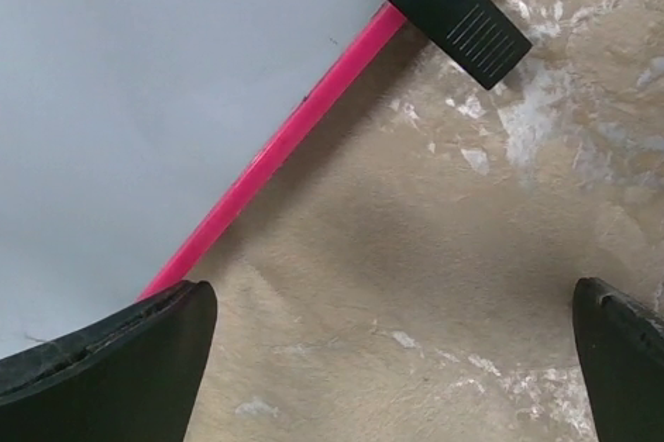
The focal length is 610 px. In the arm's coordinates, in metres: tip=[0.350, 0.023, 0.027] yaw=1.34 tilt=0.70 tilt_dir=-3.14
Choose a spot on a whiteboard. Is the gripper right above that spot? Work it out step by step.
Whiteboard: pixel (95, 6)
Going straight down, the gripper lands at: (402, 278)
Offset right in the image ≈ -0.077 m
Offset up in the image ≈ 0.070 m
Image right, in the arm's axes = (cos(yaw), sin(yaw)) = (cos(1.34), sin(1.34)) = (0.229, 0.973)
Image up, in the arm's axes = (-sin(yaw), cos(yaw)) = (-0.973, 0.229)
Move = offset right * image right + offset up * image up = -0.077 * (0.229, 0.973) + 0.070 * (-0.973, 0.229) = (-0.086, -0.059) m
New position = tip + move = (0.350, 0.023) + (-0.086, -0.059) = (0.264, -0.036) m
Length of the move = sqrt((-0.086)^2 + (-0.059)^2) = 0.104 m
Lined up (within 0.02 m)? 0.104 >= 0.02, so no
